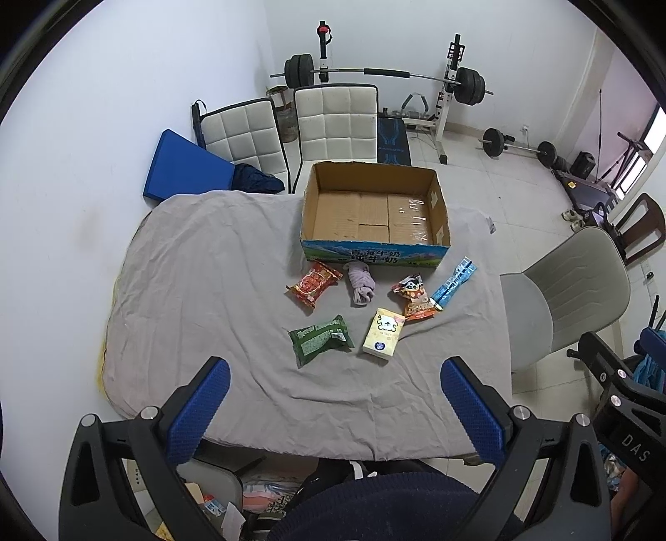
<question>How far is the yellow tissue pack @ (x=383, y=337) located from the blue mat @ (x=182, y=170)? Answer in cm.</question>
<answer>The distance is about 94.8 cm.</answer>
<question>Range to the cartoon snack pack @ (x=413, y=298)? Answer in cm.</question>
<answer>Estimated at 53.5 cm.</answer>
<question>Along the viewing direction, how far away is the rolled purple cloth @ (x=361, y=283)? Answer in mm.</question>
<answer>Its depth is about 552 mm.</answer>
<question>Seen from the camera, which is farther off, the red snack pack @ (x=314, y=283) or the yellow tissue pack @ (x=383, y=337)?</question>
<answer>Looks like the red snack pack.</answer>
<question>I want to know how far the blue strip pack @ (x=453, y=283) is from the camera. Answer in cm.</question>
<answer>56.4 cm.</answer>
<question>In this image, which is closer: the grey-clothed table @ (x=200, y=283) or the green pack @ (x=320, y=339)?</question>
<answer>It's the green pack.</answer>
